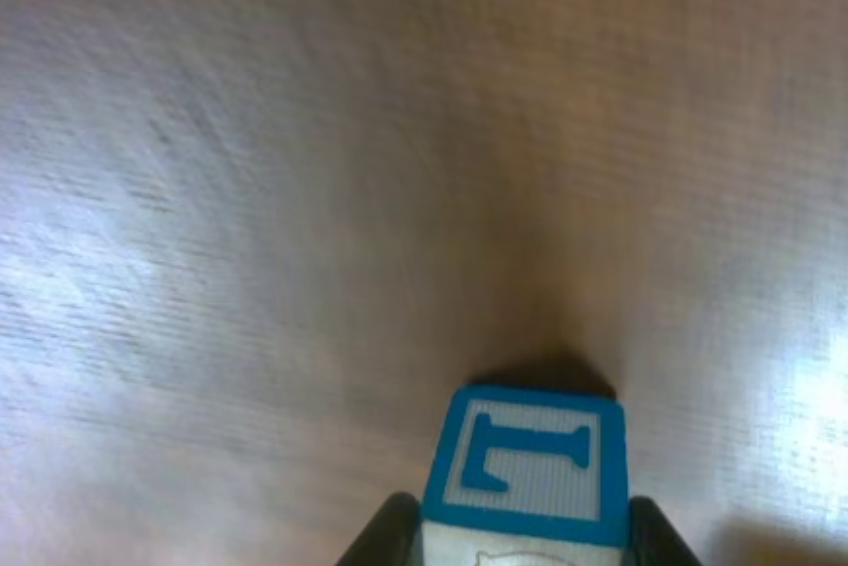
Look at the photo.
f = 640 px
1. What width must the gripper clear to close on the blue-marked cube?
Approximately 2.8cm.
